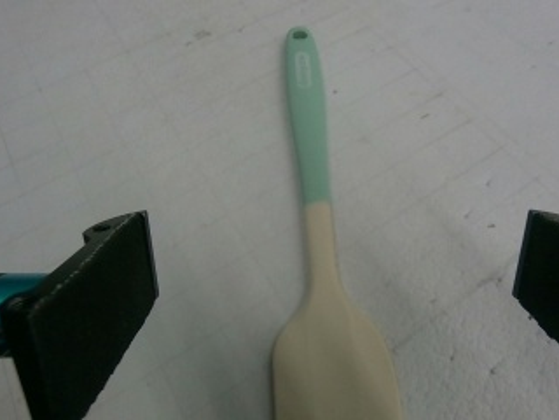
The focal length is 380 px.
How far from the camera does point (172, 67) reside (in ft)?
0.654

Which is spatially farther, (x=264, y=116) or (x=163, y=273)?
(x=264, y=116)

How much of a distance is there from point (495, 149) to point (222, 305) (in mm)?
135

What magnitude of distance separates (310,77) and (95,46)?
12.0cm

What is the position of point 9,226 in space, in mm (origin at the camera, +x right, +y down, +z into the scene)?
(-113, 7, 163)

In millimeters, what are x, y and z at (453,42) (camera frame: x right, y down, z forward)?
(92, -88, 197)

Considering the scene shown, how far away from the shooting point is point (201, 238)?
0.155m

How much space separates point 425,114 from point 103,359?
0.163m

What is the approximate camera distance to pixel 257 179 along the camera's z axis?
0.544ft

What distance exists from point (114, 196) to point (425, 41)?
174 millimetres

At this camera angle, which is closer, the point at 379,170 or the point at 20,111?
the point at 379,170

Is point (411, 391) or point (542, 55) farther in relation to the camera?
point (542, 55)

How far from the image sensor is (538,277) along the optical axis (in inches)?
3.16

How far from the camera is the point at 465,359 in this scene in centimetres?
12.9

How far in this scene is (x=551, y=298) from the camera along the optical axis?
77 millimetres

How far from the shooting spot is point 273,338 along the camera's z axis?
13.6 cm

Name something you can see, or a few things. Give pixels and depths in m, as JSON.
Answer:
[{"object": "spatula", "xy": [320, 263], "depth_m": 0.145}]

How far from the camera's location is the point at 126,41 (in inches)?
8.29
